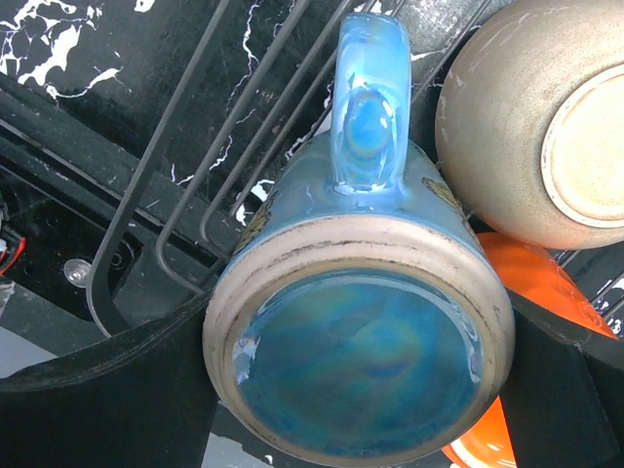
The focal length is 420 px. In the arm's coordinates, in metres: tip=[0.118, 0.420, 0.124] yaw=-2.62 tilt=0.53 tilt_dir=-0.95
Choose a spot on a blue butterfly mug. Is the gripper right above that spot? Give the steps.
Blue butterfly mug: at (358, 335)
Going straight down, the gripper lands at: (361, 292)
Offset right in the picture ≈ 0.002 m
Offset up in the picture ≈ 0.010 m, after correcting for the viewing angle (in raw pixels, the point is below the landing spot)
Picture right, in the arm's axes = (cos(yaw), sin(yaw)) = (cos(-2.62), sin(-2.62)) = (-0.867, -0.498)
Picture up, in the arm's axes = (-sin(yaw), cos(yaw)) = (0.498, -0.867)
Move = offset right × picture right + offset up × picture up = 0.002 × (-0.867, -0.498) + 0.010 × (0.498, -0.867) = (0.003, -0.010) m
New position = tip + move = (0.118, 0.420) + (0.003, -0.010) = (0.121, 0.410) m
Length of the move = √(0.003² + (-0.010)²) = 0.010 m
Lined up (within 0.02 m)? 0.010 < 0.02, so yes
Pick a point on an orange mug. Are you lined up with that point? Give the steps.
Orange mug: at (530, 273)
Going straight down, the gripper lands at: (361, 292)
Offset right in the picture ≈ 0.070 m
Offset up in the picture ≈ -0.006 m, after correcting for the viewing angle (in raw pixels, the point is above the landing spot)
Picture right, in the arm's axes = (cos(yaw), sin(yaw)) = (cos(-2.62), sin(-2.62)) = (-0.867, -0.498)
Picture up, in the arm's axes = (-sin(yaw), cos(yaw)) = (0.498, -0.867)
Move = offset right × picture right + offset up × picture up = 0.070 × (-0.867, -0.498) + (-0.006) × (0.498, -0.867) = (-0.064, -0.030) m
New position = tip + move = (0.118, 0.420) + (-0.064, -0.030) = (0.054, 0.390) m
Length of the move = √((-0.064)² + (-0.030)²) = 0.071 m
Lined up (within 0.02 m)? 0.071 ≥ 0.02, so no
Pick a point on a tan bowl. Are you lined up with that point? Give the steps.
Tan bowl: at (582, 102)
Going straight down, the gripper lands at: (361, 292)
Offset right in the picture ≈ 0.074 m
Offset up in the picture ≈ 0.064 m
Picture right, in the arm's axes = (cos(yaw), sin(yaw)) = (cos(-2.62), sin(-2.62)) = (-0.867, -0.498)
Picture up, in the arm's axes = (-sin(yaw), cos(yaw)) = (0.498, -0.867)
Move = offset right × picture right + offset up × picture up = 0.074 × (-0.867, -0.498) + 0.064 × (0.498, -0.867) = (-0.032, -0.092) m
New position = tip + move = (0.118, 0.420) + (-0.032, -0.092) = (0.086, 0.328) m
Length of the move = √((-0.032)² + (-0.092)²) = 0.097 m
Lined up (within 0.02 m)? 0.097 ≥ 0.02, so no
